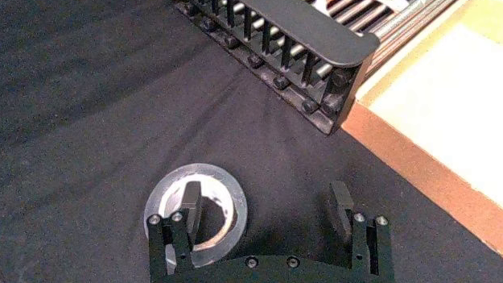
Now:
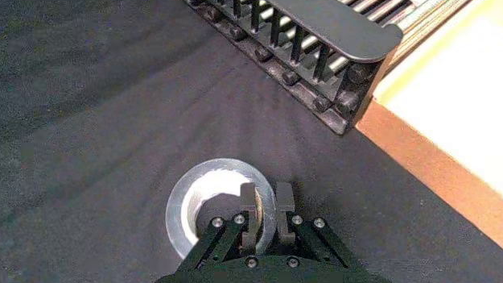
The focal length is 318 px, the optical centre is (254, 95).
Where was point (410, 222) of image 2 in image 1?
[390, 212]
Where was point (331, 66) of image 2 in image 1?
[318, 71]
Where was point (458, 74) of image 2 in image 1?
[436, 77]
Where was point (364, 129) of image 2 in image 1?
[348, 128]
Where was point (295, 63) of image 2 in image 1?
[285, 69]
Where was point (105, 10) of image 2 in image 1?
[106, 20]
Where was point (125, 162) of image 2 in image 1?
[128, 162]
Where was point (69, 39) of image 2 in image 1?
[73, 48]
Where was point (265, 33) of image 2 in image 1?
[257, 41]
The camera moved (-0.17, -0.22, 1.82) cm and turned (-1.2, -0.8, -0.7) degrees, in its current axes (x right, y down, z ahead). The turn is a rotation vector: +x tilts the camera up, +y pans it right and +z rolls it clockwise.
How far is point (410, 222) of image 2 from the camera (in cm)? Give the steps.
Same point in image 1: (390, 212)
Lens distortion: small
Corrected for the turn = (390, 212) rotated by (1.2, 0.8, 0.7) degrees = (393, 207)
Disparity in x = 393 − 410 = -17 px
Pixels from centre = 393 − 254 = 139 px
Depth = (focal length × move right − pixels from centre × move ahead) ÷ disparity = (318 × (-0.17) − 139 × 1.82) ÷ (-17) = (-54.06 − 252.98) ÷ (-17) = -307.04 ÷ (-17) = 18.1 cm
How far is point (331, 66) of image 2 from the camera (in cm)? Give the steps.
Same point in image 1: (318, 71)
Lens distortion: small
Corrected for the turn = (318, 71) rotated by (1.2, 0.8, 0.7) degrees = (323, 65)
Disparity in x = 323 − 331 = -8 px, too small to triangulate
Estimated depth ≈ 24.0 cm
